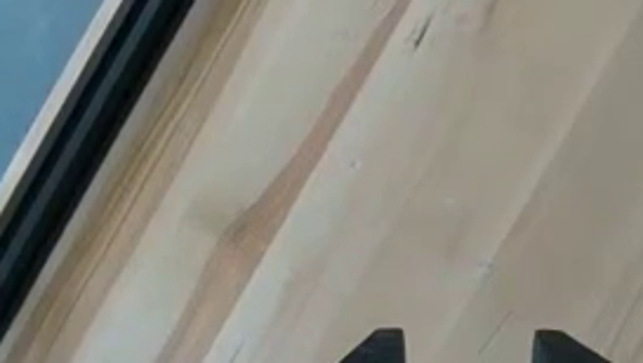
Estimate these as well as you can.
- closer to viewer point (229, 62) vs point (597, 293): point (597, 293)
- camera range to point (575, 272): 292 millimetres
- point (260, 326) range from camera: 333 millimetres
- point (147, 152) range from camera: 368 millimetres
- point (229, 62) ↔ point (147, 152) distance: 57 millimetres
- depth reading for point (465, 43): 326 millimetres
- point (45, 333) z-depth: 367 millimetres
